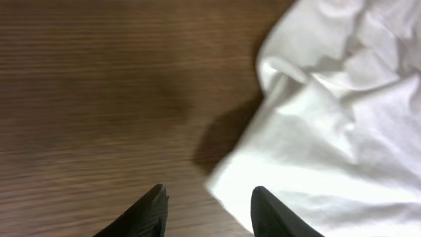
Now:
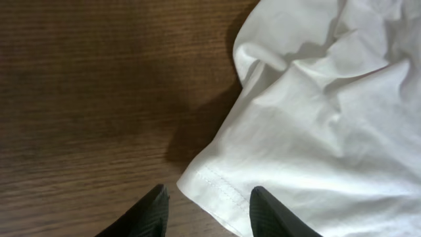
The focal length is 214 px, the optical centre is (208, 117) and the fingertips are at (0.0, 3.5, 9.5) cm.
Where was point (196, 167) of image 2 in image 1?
[220, 170]
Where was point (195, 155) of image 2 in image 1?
[219, 158]
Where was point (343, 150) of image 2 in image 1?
[356, 157]
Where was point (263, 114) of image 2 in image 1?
[284, 122]
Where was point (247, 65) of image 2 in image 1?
[270, 77]
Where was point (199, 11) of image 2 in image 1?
[229, 26]
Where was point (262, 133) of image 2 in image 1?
[284, 139]
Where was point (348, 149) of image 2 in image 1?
[361, 157]
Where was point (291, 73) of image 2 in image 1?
[310, 85]
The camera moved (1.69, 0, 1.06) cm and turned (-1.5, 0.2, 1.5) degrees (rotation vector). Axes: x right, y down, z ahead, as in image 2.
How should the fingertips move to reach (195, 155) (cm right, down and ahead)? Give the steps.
In image 1: (219, 158)
Lens distortion: small
With the camera's turn undone = (219, 158) rotated by (1.5, -0.2, -1.5) degrees = (219, 152)
Parallax in x = 219 − 195 = 24 px
Pixels from centre = 219 − 208 = 11 px
Depth = (focal length × move right − pixels from centre × move ahead) ÷ parallax = (214 × 1.69 − 11 × 1.06) ÷ 24 = (361.66 − 11.66) ÷ 24 = 350 ÷ 24 = 14.6 cm
Right of the camera = (x − centre x) × depth ÷ focal length = (195 − 208) × 14.6 ÷ 214 = -0.9 cm
Down from the camera = (y − centre y) × depth ÷ focal length = (155 − 117) × 14.6 ÷ 214 = 2.6 cm
From the fingertips = (right, down, depth) − fingertips = (-0.9, 2.6, 14.6) − (0.0, 3.5, 9.5) = (-0.9, -0.9, 5.1) cm
If I closed now, would that point be between the fingertips? no
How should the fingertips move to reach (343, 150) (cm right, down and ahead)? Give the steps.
In image 1: (356, 157)
Lens distortion: small, but there's too little parallax to triangulate reliably
Depth by eye ≈ 15.3 cm
Right of the camera = (x − centre x) × depth ÷ focal length = (343 − 208) × 15.3 ÷ 214 = 9.7 cm
Down from the camera = (y − centre y) × depth ÷ focal length = (150 − 117) × 15.3 ÷ 214 = 2.4 cm
From the fingertips = (right, down, depth) − fingertips = (9.7, 2.4, 15.3) − (0.0, 3.5, 9.5) = (9.7, -1.1, 5.8) cm
If I closed now, would that point be between the fingertips? no
